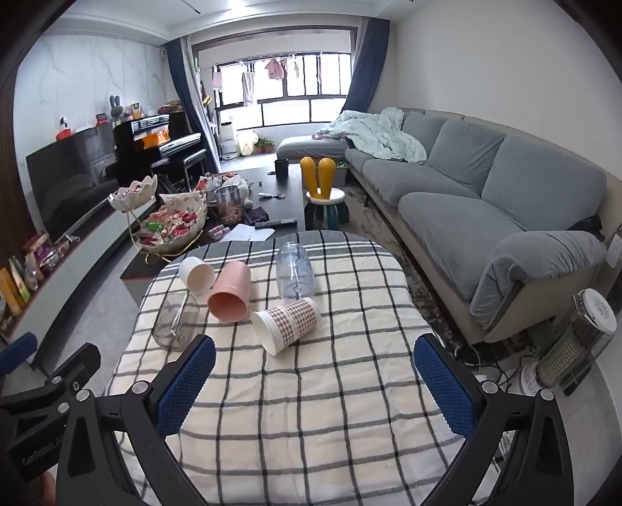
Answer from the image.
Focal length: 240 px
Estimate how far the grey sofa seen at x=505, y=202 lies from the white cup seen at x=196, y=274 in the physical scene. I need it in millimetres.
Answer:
1433 mm.
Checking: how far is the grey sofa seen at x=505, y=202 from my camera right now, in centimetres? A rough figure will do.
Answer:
96 cm.
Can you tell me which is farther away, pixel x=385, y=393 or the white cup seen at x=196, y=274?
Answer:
The white cup seen at x=196, y=274.
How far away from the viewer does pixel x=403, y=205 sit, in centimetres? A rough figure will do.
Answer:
114 cm.
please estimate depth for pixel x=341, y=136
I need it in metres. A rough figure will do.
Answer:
2.36 m.
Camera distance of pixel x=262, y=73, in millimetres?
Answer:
3262 mm.
